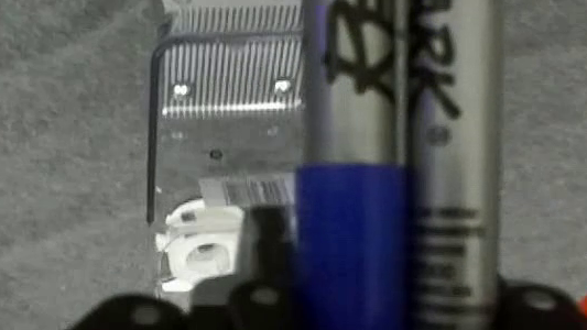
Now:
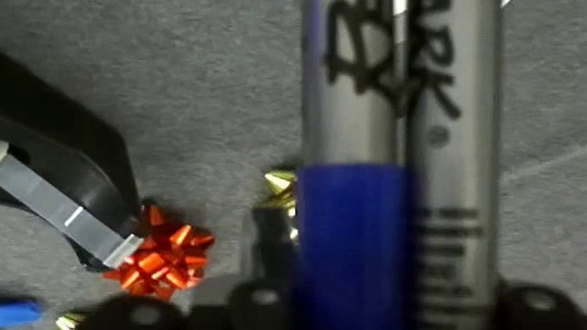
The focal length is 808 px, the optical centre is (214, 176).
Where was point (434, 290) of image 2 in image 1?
on the gripper
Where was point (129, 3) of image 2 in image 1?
out of view
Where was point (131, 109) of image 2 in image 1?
out of view
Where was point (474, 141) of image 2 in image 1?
moved
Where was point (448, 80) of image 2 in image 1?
moved
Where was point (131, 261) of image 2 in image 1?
out of view
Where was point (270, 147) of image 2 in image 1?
out of view
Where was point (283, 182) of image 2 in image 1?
out of view
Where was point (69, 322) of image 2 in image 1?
out of view
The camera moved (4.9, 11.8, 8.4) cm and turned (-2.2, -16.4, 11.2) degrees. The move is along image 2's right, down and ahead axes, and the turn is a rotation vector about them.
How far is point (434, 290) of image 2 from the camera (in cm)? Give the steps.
Same point in image 1: it moves with the camera, so can't triangulate
Depth ≈ 13.1 cm
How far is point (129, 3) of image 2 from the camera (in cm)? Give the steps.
Same point in image 1: out of view, so can't triangulate
Depth ≈ 38.5 cm
